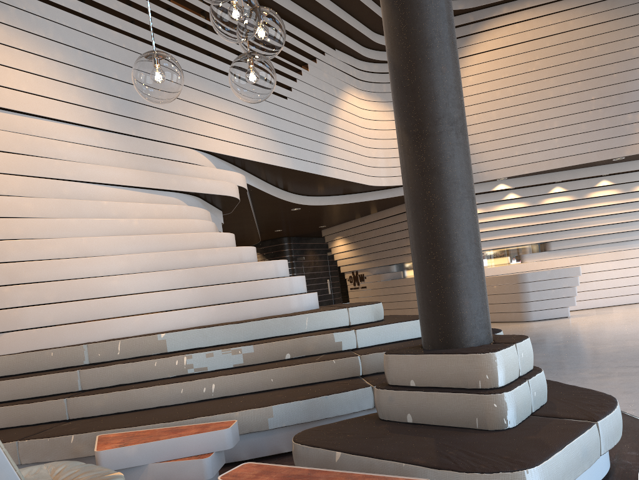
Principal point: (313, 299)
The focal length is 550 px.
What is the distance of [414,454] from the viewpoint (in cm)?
236

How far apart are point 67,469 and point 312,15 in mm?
8048

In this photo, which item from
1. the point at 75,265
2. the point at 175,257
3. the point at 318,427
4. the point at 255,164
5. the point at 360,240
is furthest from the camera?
the point at 360,240

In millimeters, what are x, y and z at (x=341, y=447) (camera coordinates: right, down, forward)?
(135, 697, 2593)

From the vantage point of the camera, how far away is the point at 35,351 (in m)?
4.30

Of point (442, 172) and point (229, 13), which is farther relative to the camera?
point (442, 172)

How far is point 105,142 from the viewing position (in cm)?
530

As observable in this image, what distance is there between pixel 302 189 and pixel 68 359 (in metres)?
6.19

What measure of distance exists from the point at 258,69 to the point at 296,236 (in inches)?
569

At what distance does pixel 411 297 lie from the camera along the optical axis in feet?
42.1

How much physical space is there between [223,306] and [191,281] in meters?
0.38

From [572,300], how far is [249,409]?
827 cm

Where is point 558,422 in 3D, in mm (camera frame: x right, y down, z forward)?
(1144, 570, 2562)

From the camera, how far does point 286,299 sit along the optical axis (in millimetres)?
5123

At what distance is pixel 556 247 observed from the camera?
11085 mm

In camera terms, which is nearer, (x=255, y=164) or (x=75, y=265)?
(x=75, y=265)

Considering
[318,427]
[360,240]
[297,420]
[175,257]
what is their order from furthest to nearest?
[360,240]
[175,257]
[297,420]
[318,427]

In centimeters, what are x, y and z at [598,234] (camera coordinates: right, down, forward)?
(563, -129, 1087)

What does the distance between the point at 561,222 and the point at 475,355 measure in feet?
30.8

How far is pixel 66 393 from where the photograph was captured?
4.26 meters

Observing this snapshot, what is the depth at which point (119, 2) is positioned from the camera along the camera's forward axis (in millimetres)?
5598

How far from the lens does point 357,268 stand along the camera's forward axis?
14361mm

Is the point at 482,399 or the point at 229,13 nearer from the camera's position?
the point at 229,13
